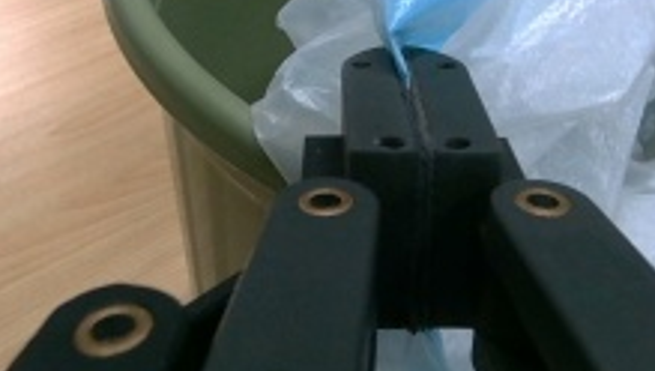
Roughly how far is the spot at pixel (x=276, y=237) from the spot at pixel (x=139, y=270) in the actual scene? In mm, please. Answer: ~275mm
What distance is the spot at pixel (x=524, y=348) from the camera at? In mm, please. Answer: The depth is 74mm.
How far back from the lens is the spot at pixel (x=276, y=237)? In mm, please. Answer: It's roughly 72mm from the lens.
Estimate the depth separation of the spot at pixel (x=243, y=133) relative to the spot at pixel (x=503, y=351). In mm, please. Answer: Looks like 42mm.
